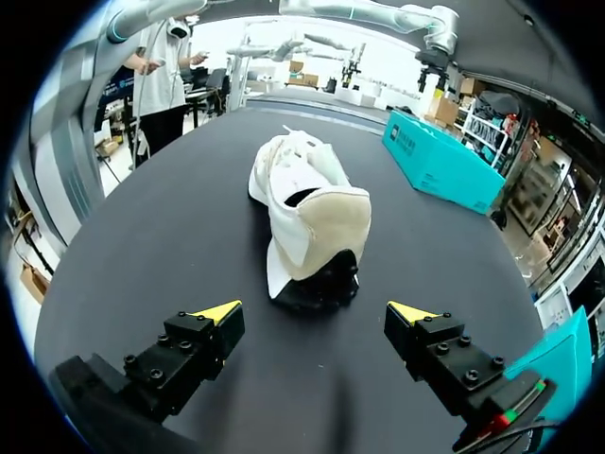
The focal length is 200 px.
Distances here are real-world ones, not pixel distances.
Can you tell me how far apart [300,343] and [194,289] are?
11.9 centimetres

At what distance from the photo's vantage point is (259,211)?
27.2 centimetres

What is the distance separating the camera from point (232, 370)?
0.13 m

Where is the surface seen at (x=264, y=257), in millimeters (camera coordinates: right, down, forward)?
(-58, 28, 219)

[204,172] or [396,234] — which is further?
[204,172]

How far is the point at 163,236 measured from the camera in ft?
0.67

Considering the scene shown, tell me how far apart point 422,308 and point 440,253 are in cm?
12.6

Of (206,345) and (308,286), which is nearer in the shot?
(206,345)

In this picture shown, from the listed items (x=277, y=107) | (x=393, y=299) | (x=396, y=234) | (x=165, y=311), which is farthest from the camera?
(x=277, y=107)

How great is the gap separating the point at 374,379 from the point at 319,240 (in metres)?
0.14

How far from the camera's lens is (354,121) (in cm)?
111.3

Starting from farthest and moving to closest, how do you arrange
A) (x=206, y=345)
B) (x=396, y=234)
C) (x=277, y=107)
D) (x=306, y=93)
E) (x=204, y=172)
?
(x=306, y=93) > (x=277, y=107) > (x=204, y=172) > (x=396, y=234) > (x=206, y=345)

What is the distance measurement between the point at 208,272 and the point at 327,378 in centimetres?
15.9

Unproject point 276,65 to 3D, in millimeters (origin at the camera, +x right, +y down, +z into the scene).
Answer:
(-836, -3552, 3046)

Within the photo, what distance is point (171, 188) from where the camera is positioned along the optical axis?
0.897ft

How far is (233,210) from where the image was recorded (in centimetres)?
26.4

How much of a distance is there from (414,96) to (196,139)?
4.31 m

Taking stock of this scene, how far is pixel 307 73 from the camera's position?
10.387ft

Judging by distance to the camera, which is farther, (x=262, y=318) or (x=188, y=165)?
(x=188, y=165)

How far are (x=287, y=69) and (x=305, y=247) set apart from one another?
460.0 centimetres

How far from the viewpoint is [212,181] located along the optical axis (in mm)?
305

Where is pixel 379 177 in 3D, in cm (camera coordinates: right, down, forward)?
(14.8, -12.9, 43.3)

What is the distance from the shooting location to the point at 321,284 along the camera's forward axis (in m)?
0.16
